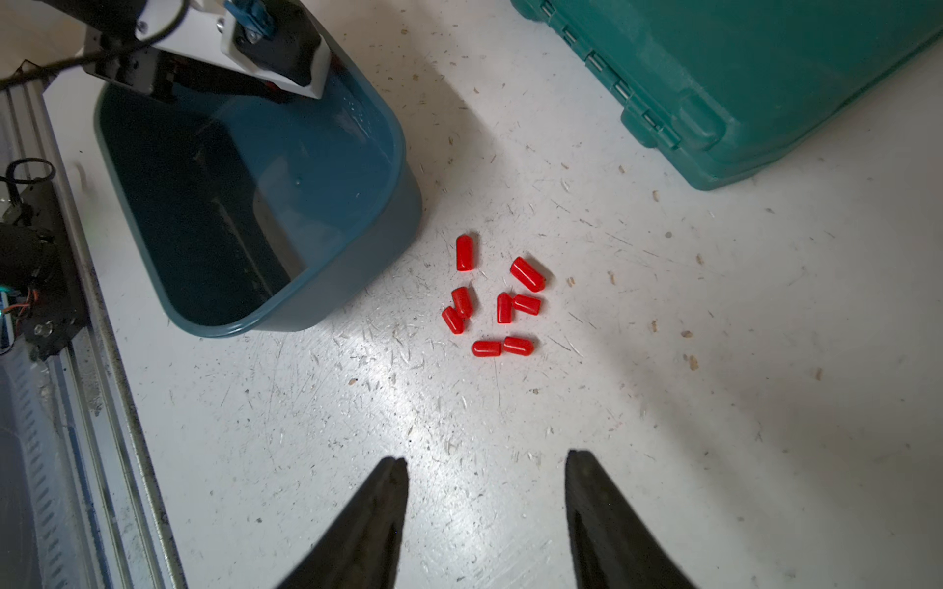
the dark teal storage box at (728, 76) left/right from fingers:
Right 11.3 centimeters
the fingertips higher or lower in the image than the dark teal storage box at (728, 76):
Lower
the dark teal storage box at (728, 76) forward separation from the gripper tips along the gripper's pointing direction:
11.4 centimeters
